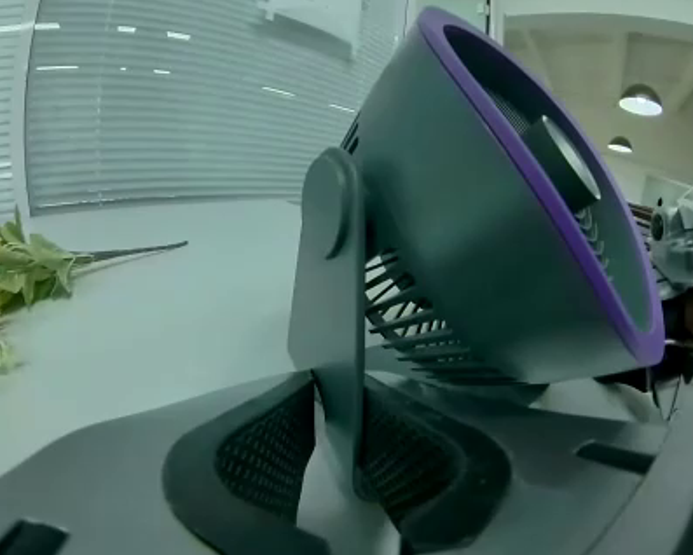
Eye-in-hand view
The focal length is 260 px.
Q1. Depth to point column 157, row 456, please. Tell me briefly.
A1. Looks like 4.6 cm.

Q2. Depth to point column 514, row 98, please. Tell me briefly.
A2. Looks like 11.5 cm.

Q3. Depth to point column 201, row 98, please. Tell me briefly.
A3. Looks like 47.6 cm.

